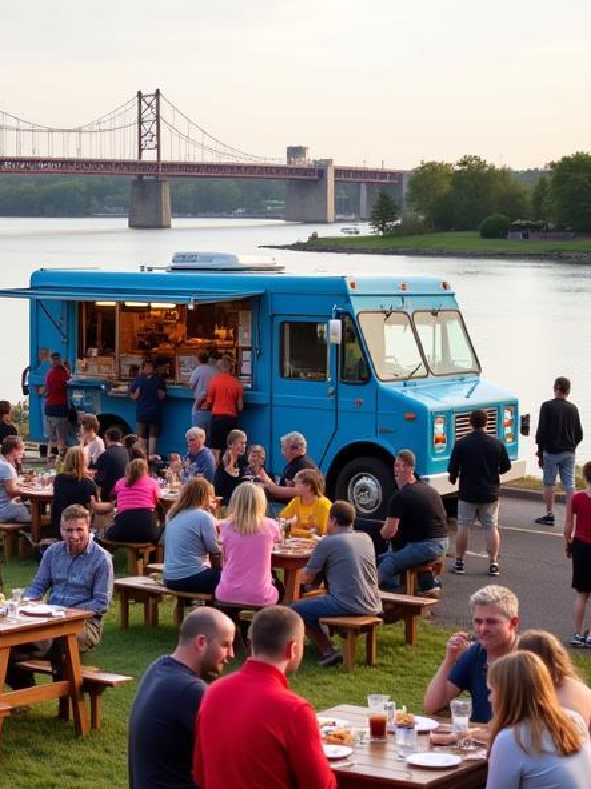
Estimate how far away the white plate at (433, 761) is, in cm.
643.8
